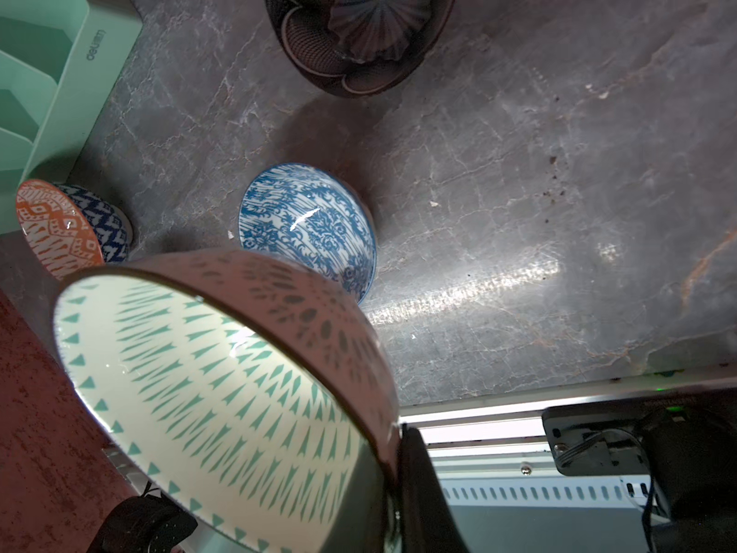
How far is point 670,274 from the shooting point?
210mm

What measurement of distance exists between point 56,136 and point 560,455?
0.578 metres

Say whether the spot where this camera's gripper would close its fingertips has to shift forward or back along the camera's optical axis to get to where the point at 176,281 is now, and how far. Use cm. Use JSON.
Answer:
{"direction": "back", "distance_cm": 2.6}

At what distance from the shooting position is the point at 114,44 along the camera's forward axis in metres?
0.282

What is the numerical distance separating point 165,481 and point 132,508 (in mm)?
426

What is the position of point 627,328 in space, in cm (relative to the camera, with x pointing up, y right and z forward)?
(-3.8, 20.7, 23.4)

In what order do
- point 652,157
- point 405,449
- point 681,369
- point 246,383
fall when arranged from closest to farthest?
point 405,449
point 246,383
point 652,157
point 681,369

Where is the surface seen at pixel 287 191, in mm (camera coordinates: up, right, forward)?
(67, -67, 264)

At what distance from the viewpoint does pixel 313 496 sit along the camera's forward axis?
0.131m

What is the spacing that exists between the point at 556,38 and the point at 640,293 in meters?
0.180

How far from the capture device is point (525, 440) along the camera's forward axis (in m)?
0.309

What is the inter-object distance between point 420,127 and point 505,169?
70mm

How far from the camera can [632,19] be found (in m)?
0.170

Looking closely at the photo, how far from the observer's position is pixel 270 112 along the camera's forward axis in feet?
0.892

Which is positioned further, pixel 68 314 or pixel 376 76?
pixel 376 76

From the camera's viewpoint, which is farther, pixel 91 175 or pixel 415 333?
pixel 91 175

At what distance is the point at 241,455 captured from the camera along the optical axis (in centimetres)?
14.4

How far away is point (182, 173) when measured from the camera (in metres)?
0.331

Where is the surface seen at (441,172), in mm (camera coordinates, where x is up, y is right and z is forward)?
(77, 58, 240)

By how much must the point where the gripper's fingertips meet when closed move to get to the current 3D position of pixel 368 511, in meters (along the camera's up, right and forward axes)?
(0.004, -0.007, -0.031)

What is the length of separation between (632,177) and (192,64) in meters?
0.362

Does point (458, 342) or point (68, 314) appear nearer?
point (68, 314)

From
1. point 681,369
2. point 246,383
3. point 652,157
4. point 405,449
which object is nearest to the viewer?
point 405,449

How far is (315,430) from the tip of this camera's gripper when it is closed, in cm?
6.2

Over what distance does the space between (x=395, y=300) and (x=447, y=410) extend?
0.129 meters

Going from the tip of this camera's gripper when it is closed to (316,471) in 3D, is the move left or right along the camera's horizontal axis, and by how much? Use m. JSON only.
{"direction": "left", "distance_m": 0.029}

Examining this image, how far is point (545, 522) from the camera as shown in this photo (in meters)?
0.336
